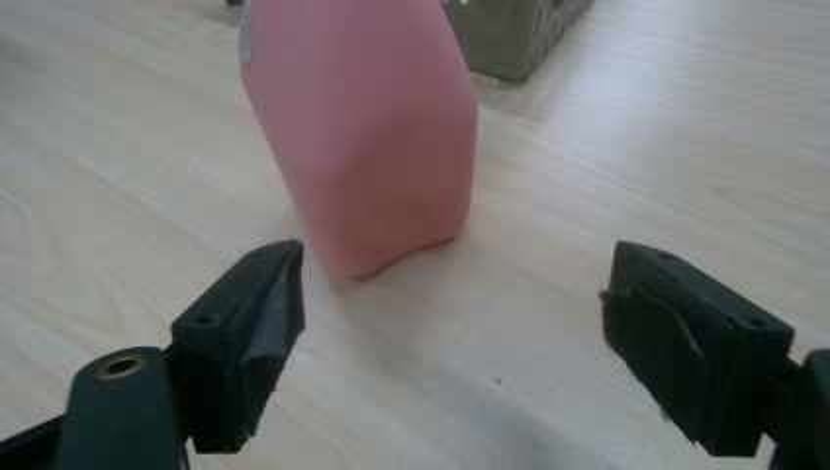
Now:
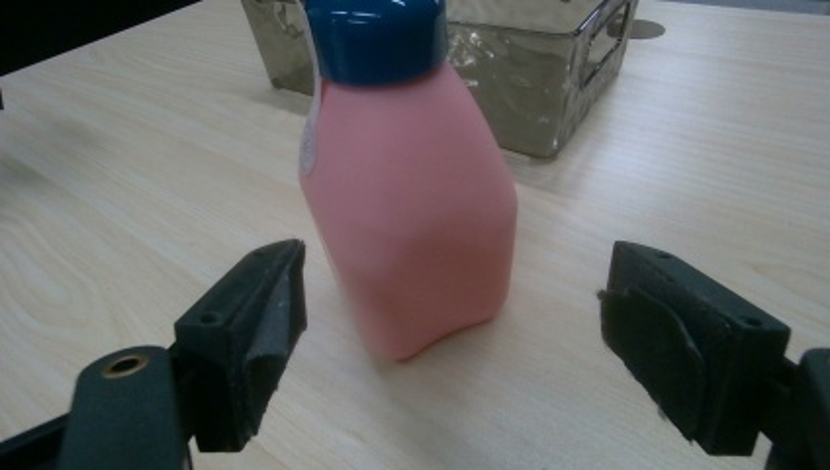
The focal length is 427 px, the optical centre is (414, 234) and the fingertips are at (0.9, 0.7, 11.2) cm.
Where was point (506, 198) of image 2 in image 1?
[465, 102]
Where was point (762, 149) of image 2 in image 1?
[733, 76]
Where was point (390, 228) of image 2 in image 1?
[338, 124]
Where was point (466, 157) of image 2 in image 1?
[421, 51]
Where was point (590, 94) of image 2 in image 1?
[564, 16]
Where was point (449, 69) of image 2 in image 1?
out of view
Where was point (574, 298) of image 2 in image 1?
[536, 219]
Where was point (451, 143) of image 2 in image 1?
[403, 33]
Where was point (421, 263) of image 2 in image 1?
[374, 168]
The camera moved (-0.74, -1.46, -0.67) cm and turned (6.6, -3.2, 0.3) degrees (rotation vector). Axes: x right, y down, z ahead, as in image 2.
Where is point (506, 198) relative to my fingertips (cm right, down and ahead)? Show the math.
In image 1: (465, 102)
Lens distortion: small
With the camera's turn undone = (465, 102) rotated by (-6.6, 3.2, -0.3) degrees = (487, 153)
Disparity in y = 153 - 198 = -45 px
Pixels from centre = 153 - 234 = -81 px
Depth = (focal length * move down - pixels from centre * move ahead) / disparity = (427 * (-1.46) - (-81) * (-0.67)) / (-45) = (-623.42 - 54.27) / (-45) = -677.69 / (-45) = 15.1 cm
Right of the camera = (x - centre x) * depth / focal length = (506 - 414) * 15.1 / 427 = 3.3 cm
Down from the camera = (y - centre y) * depth / focal length = (198 - 234) * 15.1 / 427 = -1.3 cm
Offset = (right, down, depth) - fingertips = (3.3, -1.3, 15.1) - (0.9, 0.7, 11.2) = (2.4, -2.0, 3.9) cm
Is that point where the fingertips would close? no
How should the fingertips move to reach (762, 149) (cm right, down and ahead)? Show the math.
In image 1: (733, 76)
Lens distortion: small, but there's too little parallax to triangulate reliably
Estimated depth ~ 25.6 cm
Right of the camera ~ 21.1 cm
Down from the camera ~ -5.2 cm
Offset = (right, down, depth) - fingertips = (21.1, -5.2, 25.6) - (0.9, 0.7, 11.2) = (20.2, -5.9, 14.4) cm
Is that point where the fingertips would close? no
